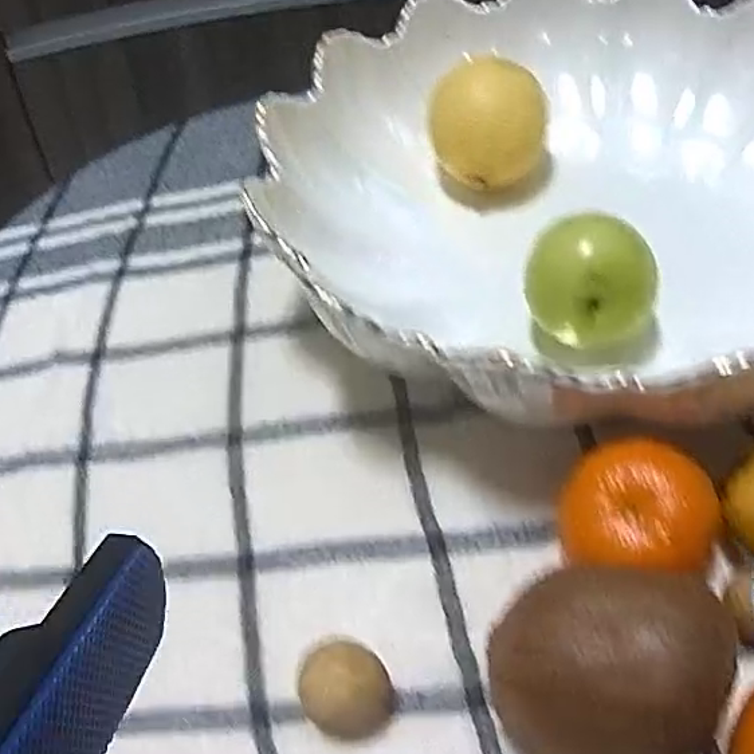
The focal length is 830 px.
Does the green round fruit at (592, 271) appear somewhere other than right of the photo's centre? No
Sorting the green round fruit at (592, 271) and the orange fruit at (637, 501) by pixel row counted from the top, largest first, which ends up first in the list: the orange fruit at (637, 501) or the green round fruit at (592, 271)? The orange fruit
